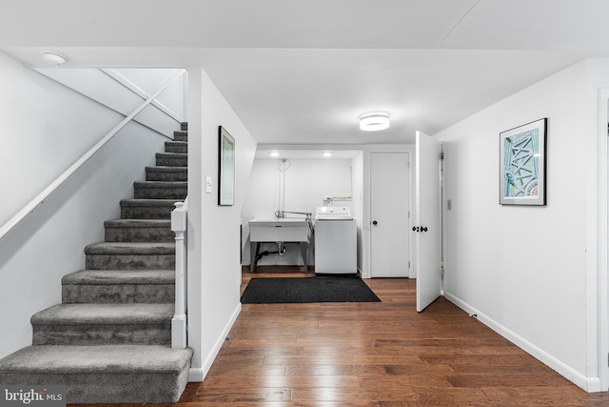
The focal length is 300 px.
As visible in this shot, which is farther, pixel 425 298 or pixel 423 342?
pixel 425 298

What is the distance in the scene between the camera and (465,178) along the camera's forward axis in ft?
10.4

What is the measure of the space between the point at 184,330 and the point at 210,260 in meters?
0.49

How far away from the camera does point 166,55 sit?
1831mm

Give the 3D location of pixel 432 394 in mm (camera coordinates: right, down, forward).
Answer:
(779, 1158, 1811)

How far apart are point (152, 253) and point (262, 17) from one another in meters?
2.00

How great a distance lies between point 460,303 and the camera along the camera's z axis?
3.28m

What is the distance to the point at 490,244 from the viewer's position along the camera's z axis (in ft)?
9.11

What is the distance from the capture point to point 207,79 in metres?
2.09

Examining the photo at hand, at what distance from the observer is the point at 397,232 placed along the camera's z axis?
461 centimetres

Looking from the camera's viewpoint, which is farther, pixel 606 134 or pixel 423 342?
pixel 423 342

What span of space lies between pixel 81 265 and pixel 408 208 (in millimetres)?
4086

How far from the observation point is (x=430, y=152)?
3.38 metres

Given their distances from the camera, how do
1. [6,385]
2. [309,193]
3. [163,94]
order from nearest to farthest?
[6,385]
[163,94]
[309,193]

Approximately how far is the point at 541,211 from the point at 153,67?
9.59 feet

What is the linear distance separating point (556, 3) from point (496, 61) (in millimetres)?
905

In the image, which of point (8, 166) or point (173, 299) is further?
point (173, 299)

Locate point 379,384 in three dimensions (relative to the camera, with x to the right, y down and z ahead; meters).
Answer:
(0.48, 1.16, 1.90)

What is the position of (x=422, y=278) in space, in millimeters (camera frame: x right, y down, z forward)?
(1244, 796, 3148)

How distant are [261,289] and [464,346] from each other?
2.45 m

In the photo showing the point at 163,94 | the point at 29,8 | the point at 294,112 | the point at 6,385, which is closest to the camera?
the point at 29,8

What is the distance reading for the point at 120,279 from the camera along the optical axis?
2.18m

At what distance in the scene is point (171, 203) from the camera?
290 centimetres
